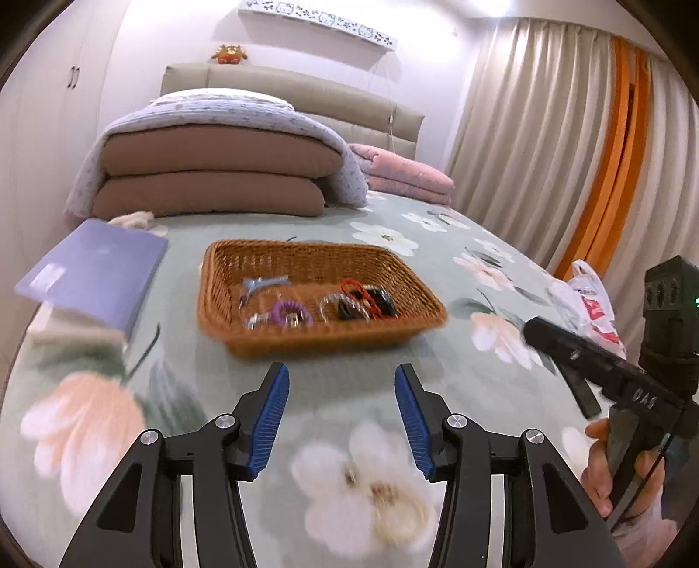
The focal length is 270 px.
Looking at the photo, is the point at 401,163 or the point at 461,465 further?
the point at 401,163

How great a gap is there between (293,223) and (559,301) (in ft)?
2.85

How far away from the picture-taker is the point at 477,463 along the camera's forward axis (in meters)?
0.06

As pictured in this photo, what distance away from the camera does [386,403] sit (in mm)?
274

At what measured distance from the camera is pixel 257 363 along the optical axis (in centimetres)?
27.7

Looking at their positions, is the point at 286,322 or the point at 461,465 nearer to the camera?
the point at 461,465

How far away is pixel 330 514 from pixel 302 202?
2.232ft

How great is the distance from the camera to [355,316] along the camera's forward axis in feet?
1.05

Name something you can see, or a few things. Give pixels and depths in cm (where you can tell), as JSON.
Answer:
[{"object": "purple coil tie", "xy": [287, 308]}, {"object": "blue hair clip", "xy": [262, 284], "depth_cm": 35.4}, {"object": "pink blanket", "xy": [406, 175], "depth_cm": 136.2}, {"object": "plastic bag", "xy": [594, 306]}, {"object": "brown wicker basket", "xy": [332, 345]}, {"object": "purple notebook", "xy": [96, 271]}]

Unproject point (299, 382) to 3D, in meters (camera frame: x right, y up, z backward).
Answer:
(-0.047, -0.088, -0.272)

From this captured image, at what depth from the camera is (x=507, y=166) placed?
1.61m

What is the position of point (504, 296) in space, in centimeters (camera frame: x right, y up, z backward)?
(41.5, 0.5, -61.2)

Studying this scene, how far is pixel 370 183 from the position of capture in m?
1.35

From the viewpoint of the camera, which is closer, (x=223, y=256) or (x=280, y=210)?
(x=223, y=256)

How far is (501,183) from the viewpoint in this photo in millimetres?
1693

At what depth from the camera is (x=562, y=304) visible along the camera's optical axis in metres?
0.67

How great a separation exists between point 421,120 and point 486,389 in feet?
7.22

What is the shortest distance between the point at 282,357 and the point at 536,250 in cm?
195.7
